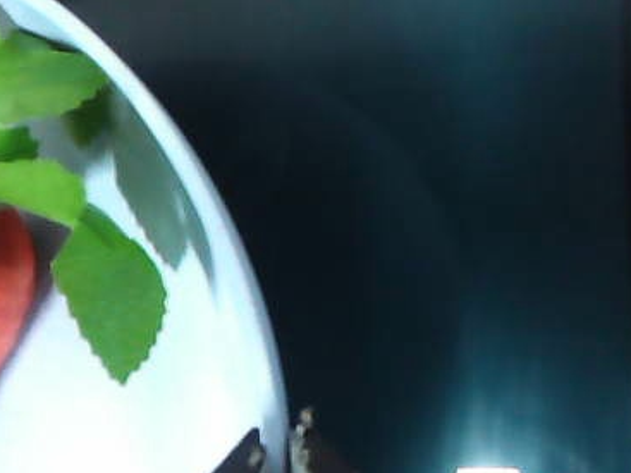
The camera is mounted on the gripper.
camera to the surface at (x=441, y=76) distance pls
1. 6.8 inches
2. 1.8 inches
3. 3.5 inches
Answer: 1. 6.8 inches
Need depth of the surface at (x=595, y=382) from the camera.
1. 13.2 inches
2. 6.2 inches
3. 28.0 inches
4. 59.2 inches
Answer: 2. 6.2 inches
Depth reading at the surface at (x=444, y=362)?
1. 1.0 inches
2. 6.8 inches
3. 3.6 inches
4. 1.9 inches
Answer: 2. 6.8 inches
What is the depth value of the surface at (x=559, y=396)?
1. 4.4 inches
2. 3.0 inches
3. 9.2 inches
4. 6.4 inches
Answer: 4. 6.4 inches
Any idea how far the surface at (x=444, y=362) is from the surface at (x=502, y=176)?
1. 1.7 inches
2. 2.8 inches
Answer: 1. 1.7 inches
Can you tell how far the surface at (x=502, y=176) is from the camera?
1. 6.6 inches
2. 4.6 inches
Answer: 1. 6.6 inches
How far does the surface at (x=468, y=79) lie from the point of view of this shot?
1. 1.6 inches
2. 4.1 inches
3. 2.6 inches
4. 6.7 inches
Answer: 4. 6.7 inches
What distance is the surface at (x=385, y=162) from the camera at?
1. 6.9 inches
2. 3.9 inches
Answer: 1. 6.9 inches
